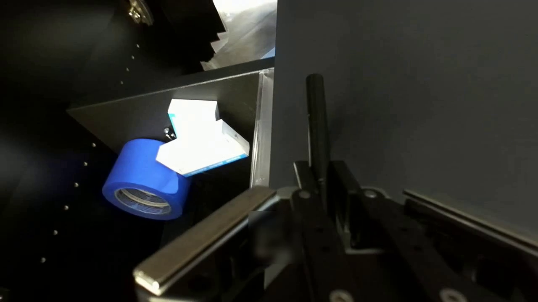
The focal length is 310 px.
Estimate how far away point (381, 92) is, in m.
0.218
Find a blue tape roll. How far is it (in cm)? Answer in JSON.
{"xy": [144, 188], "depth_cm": 38.8}
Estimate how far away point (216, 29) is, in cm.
63.2
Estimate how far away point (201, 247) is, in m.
0.095
